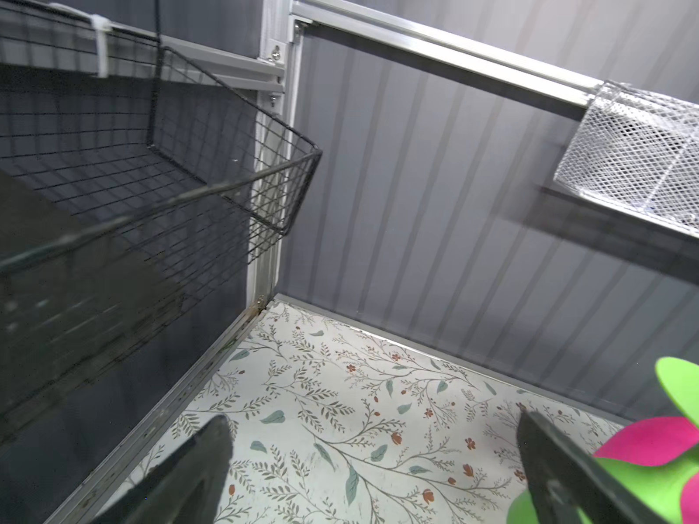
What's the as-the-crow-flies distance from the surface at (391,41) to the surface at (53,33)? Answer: about 0.343 m
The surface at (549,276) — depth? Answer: about 0.480 m
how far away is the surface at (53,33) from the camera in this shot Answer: about 0.197 m
